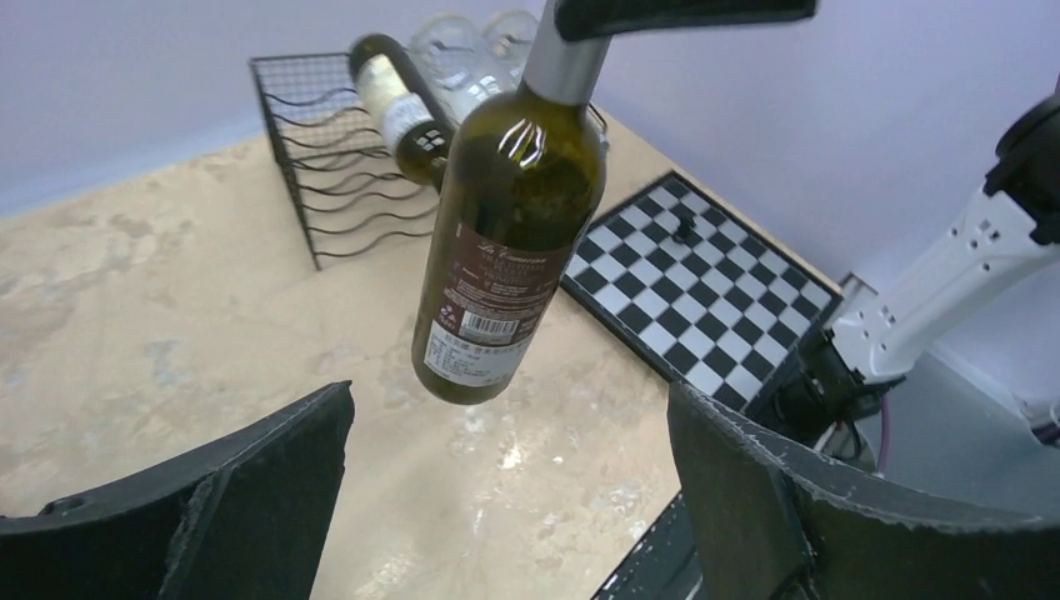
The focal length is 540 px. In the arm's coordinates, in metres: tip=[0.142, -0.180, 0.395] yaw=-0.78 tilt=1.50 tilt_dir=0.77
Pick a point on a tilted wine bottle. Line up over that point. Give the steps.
Tilted wine bottle: pixel (506, 238)
Going straight down, the gripper lands: below the picture
Error right in the picture ≈ 0.002 m
Error up in the picture ≈ 0.098 m
Picture right, in the arm's axes = (cos(yaw), sin(yaw)) = (cos(-0.78), sin(-0.78)) = (0.711, -0.703)
Picture up, in the arm's axes = (-sin(yaw), cos(yaw)) = (0.703, 0.711)
Move = error right × picture right + error up × picture up = 0.002 × (0.711, -0.703) + 0.098 × (0.703, 0.711) = (0.070, 0.068) m
Goal = tip + move = (0.142, -0.180) + (0.070, 0.068) = (0.212, -0.112) m
Distance to move = √(0.070² + 0.068²) = 0.098 m
Lined up already (within 0.02 m)? 0.098 ≥ 0.02, so no
